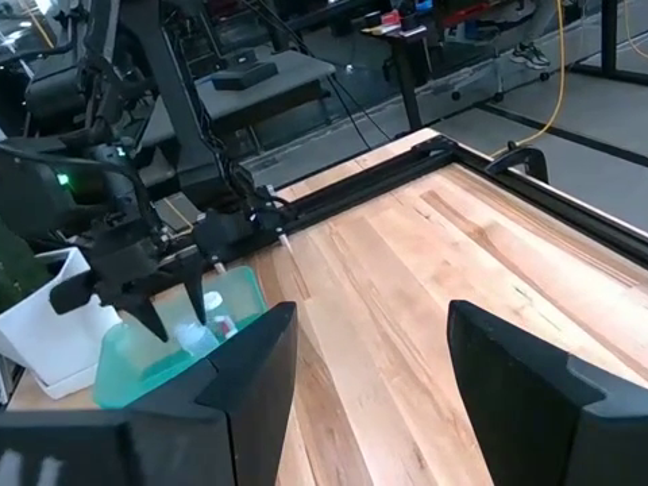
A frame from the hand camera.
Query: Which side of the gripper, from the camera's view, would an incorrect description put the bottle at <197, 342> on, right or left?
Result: Right.
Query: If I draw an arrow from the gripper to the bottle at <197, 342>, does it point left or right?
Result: Left.
